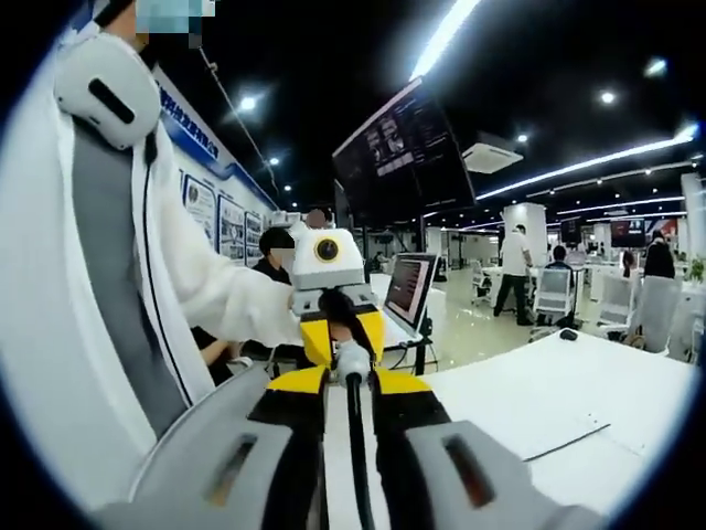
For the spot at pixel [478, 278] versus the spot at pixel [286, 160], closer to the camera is the spot at pixel [286, 160].
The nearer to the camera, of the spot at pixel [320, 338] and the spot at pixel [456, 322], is the spot at pixel [320, 338].
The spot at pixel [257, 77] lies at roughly 1.57 metres from the camera.
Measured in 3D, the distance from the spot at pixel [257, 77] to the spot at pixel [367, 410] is 2.64 metres.
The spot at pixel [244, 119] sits 2.18 metres from the camera.
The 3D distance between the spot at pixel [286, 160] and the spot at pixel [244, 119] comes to 1.27 metres.
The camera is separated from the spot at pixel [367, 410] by 0.51 metres.
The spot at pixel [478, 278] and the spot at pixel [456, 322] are 1.42 metres apart.
